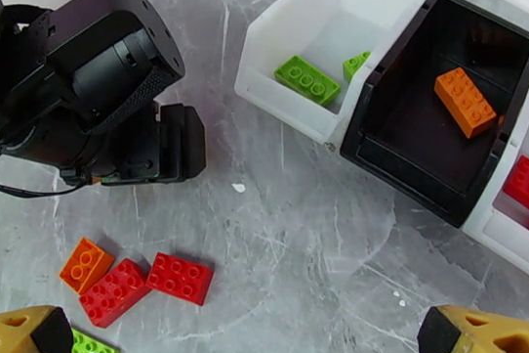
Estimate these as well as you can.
Q: If this photo were rotated 180 degrees, which side would the red lego at 183,280 be on, left or right? Return JSON.
A: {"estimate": "right"}
Q: If someone meant to list the red lego at 183,280 and the bright green lego at 298,72 from left to right but mistakenly went right to left, which would they name first, the bright green lego at 298,72 or the red lego at 183,280? Return JSON.
A: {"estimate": "the bright green lego"}
Q: Does the black bin at 403,135 lie within pixel columns width / 2 to width? Return JSON.
A: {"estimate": "yes"}
